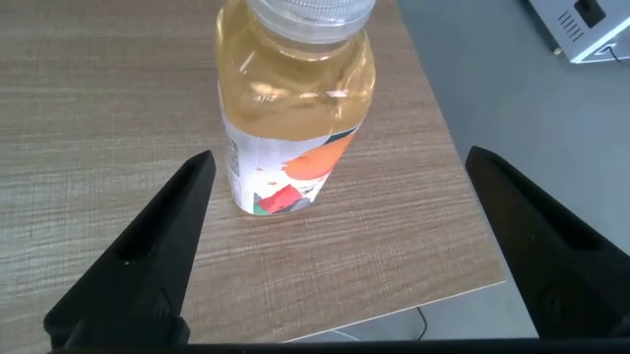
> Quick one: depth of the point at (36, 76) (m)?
0.240 metres or so.
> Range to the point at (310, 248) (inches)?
The depth is 9.4 inches.
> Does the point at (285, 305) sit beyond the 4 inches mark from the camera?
yes
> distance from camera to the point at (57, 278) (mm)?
It's roughly 195 millimetres from the lens.
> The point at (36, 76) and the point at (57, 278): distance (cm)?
About 15.4 centimetres, straight-line.
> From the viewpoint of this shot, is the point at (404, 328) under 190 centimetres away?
yes
